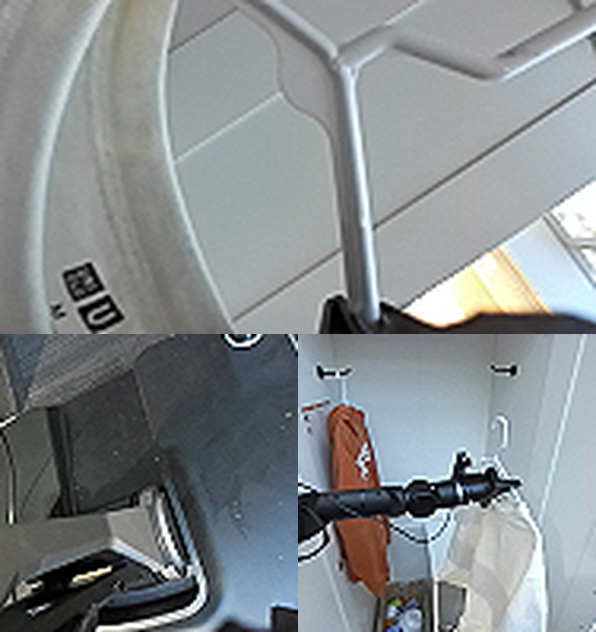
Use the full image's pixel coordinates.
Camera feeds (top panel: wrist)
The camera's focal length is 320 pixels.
Operator: What's the z-distance of point <544, 271> from the camera? Measure in metres.
Robot: roughly 2.51 m
